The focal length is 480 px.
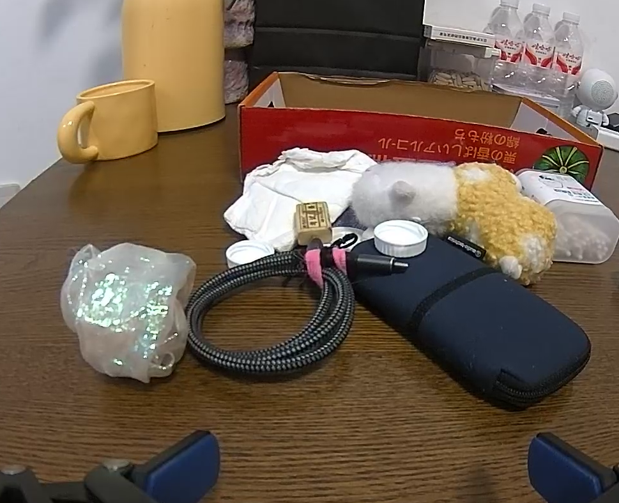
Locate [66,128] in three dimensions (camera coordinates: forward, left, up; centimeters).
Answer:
(44.3, 25.7, 13.6)

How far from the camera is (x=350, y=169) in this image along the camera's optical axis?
1.178 feet

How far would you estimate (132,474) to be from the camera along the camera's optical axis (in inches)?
3.84

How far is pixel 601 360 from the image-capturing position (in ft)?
0.740

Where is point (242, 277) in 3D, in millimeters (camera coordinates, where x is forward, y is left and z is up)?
(268, 38, -14)

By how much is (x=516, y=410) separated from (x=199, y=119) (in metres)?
0.534

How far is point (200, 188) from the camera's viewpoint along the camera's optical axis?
0.423 m

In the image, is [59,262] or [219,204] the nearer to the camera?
[59,262]

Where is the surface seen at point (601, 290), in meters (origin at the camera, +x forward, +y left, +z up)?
(0.290, -0.205, -0.022)

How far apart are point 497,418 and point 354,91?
0.489 meters

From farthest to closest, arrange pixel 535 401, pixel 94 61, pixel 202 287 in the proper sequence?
pixel 94 61
pixel 202 287
pixel 535 401

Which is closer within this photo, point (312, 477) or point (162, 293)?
point (312, 477)

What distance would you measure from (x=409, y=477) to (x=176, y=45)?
55.4 cm

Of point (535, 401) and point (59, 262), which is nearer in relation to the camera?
point (535, 401)

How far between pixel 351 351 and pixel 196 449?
0.404ft

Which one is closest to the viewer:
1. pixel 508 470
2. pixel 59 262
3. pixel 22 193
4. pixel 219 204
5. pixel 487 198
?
pixel 508 470

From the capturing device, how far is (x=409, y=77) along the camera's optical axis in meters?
0.706

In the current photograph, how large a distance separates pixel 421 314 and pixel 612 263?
21.4 centimetres

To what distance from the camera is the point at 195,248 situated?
32.5 cm

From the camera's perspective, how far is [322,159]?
35.7 centimetres

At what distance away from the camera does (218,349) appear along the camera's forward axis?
9.26 inches

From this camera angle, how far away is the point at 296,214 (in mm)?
317

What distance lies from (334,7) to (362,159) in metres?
0.434
